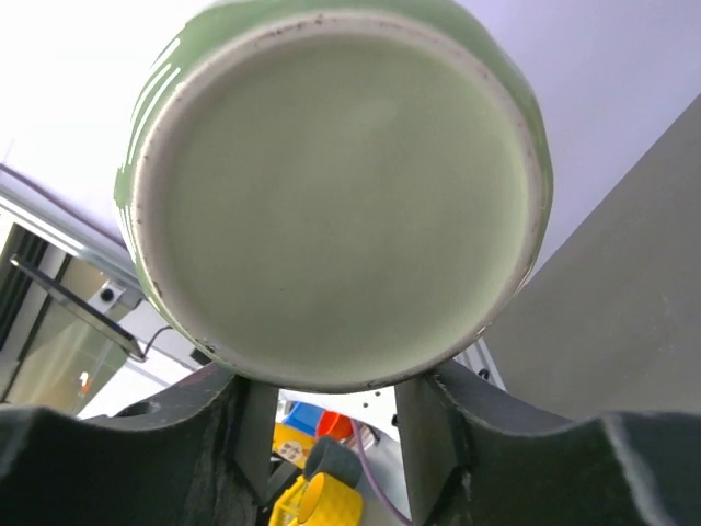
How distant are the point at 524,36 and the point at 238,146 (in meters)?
0.679

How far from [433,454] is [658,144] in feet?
2.339

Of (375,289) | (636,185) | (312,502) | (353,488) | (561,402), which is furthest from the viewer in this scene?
(353,488)

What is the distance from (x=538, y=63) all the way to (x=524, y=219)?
663 mm

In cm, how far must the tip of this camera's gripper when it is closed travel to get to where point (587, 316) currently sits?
50.1

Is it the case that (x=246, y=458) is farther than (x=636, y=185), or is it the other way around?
(x=636, y=185)

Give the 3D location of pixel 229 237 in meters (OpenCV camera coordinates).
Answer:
(-0.022, -0.005, 0.077)

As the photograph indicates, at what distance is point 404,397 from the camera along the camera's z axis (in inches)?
4.13

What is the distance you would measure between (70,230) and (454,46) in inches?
35.34

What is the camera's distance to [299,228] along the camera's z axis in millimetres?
78

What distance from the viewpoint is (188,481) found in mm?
53

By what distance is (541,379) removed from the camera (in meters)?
0.552

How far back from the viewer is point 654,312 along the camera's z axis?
0.457 meters

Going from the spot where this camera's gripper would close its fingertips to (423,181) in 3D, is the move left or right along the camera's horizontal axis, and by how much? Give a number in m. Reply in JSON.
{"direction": "right", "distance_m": 0.017}

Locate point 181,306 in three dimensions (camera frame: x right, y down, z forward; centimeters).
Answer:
(-3.2, 0.7, 8.1)

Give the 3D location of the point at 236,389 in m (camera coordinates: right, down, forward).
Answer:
(-0.023, 0.025, 0.087)

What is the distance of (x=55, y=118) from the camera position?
0.703m

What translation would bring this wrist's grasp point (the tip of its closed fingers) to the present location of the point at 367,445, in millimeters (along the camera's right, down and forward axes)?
(38, 339, 711)

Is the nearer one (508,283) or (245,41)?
(245,41)

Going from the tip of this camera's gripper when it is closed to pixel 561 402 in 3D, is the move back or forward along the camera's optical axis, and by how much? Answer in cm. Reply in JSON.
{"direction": "forward", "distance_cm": 35.2}

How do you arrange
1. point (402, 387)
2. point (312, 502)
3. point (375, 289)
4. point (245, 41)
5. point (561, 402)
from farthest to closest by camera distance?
point (312, 502), point (561, 402), point (402, 387), point (375, 289), point (245, 41)

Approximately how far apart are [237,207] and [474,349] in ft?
2.322

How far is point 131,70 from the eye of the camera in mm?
656

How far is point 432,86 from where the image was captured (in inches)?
2.65

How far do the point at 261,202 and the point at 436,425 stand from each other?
0.049 m

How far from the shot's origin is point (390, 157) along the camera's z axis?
7.3 cm

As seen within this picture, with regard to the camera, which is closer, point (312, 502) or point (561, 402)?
point (561, 402)
